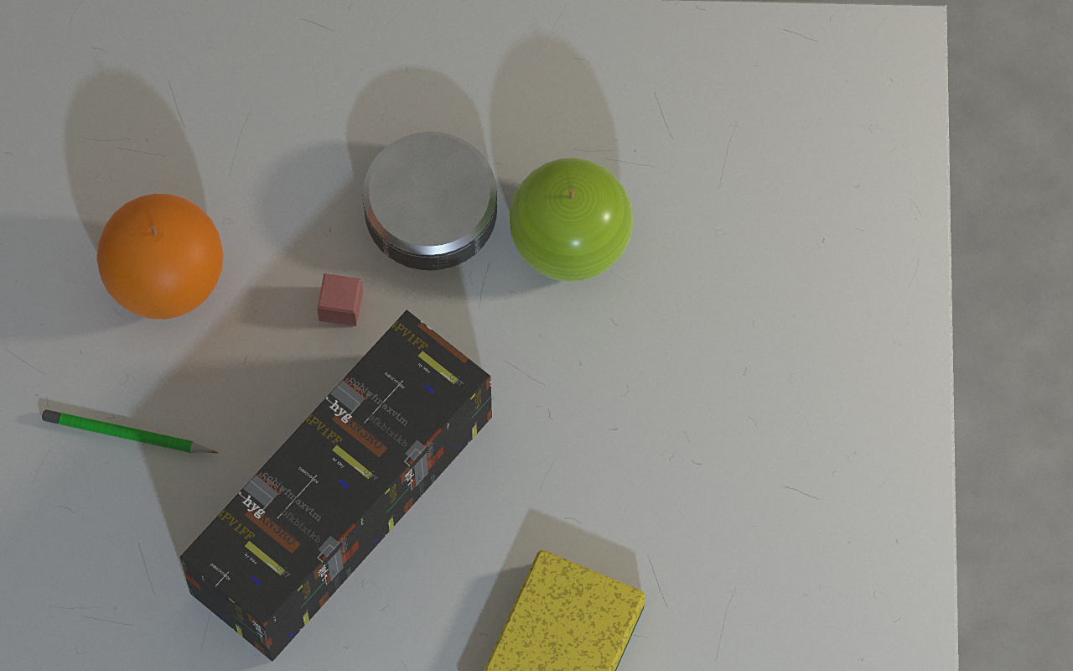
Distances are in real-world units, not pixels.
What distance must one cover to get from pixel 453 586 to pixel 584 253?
0.729 ft

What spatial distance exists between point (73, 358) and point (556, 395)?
1.004ft

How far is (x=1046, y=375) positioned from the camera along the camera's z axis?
3.147 meters

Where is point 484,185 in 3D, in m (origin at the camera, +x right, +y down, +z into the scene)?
(-0.033, -0.095, 2.363)

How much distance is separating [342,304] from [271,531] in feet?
0.584

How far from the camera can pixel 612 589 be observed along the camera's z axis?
2277 millimetres

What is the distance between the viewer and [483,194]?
7.746 feet

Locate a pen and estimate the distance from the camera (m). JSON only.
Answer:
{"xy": [123, 432], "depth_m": 2.332}

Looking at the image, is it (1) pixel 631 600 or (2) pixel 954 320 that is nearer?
(1) pixel 631 600

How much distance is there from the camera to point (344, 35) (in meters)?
2.440

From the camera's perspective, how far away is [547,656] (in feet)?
7.420

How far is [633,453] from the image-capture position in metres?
2.335

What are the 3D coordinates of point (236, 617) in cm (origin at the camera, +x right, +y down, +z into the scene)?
(-18.1, 17.0, 225.4)

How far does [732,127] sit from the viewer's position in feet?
7.927

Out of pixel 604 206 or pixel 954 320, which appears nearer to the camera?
pixel 604 206

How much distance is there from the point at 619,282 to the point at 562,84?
144 mm

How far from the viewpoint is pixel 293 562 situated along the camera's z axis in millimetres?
2230

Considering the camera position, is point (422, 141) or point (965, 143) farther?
point (965, 143)

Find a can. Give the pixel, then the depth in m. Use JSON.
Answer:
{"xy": [430, 200], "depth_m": 2.359}
